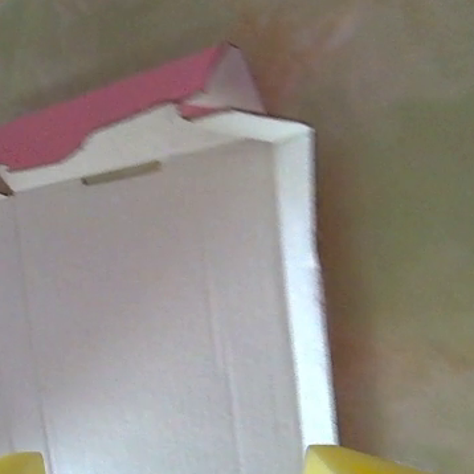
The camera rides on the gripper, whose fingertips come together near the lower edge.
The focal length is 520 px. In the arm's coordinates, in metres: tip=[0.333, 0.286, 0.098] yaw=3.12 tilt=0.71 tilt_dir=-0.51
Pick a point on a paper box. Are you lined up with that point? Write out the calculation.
Paper box: pixel (115, 319)
Spot straight below the gripper: (338, 359)
Offset right in the picture ≈ -0.090 m
Offset up in the picture ≈ 0.003 m
Picture right, in the arm's axes = (cos(yaw), sin(yaw)) = (cos(3.12), sin(3.12)) = (-1.000, 0.022)
Picture up, in the arm's axes = (-sin(yaw), cos(yaw)) = (-0.022, -1.000)
Move = offset right · picture right + offset up · picture up = -0.090 · (-1.000, 0.022) + 0.003 · (-0.022, -1.000) = (0.090, -0.005) m
Target = tip + move = (0.333, 0.286) + (0.090, -0.005) = (0.423, 0.281) m
Distance to move = √(0.090² + (-0.005)²) = 0.090 m
Lined up (within 0.02 m)? 0.090 ≥ 0.02, so no
